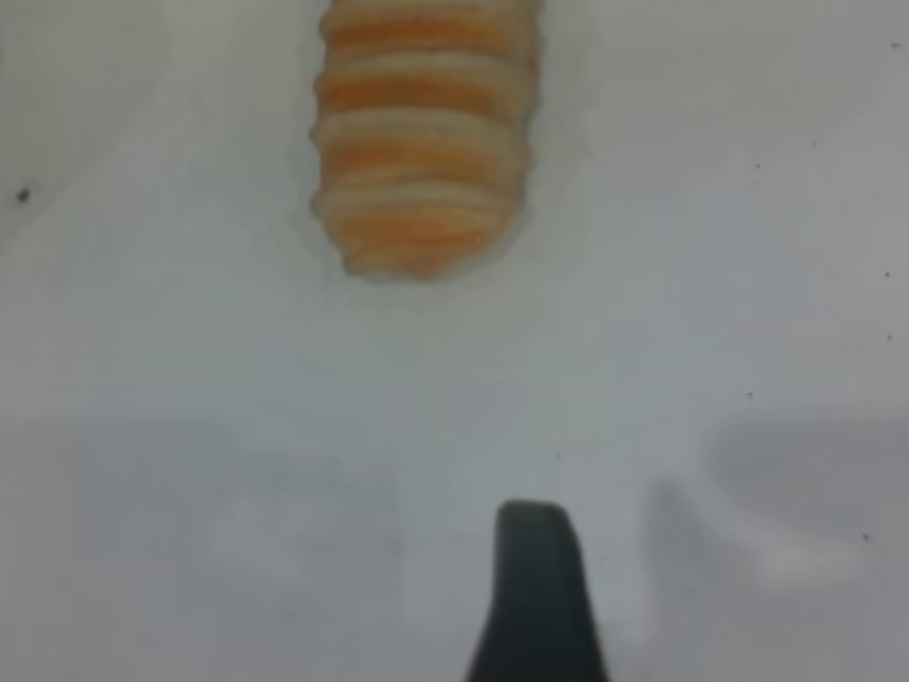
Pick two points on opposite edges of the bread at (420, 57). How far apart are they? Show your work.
Physical size ~ 6.1 cm
Edge pixels: (324, 51), (536, 65)
Size in pixels = sqrt((536 - 324)**2 + (65 - 51)**2) = 212 px
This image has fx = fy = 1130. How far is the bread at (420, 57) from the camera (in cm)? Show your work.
Depth = focal length * physical size / size in pixels = 1130 * 6.1 / 212 = 32.5 cm
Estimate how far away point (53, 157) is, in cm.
38.1
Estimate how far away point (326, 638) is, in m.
0.331
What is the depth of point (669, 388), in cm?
32.1
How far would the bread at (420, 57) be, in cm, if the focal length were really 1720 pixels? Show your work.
Depth = focal length * physical size / size in pixels = 1720 * 6.1 / 212 = 49.5 cm
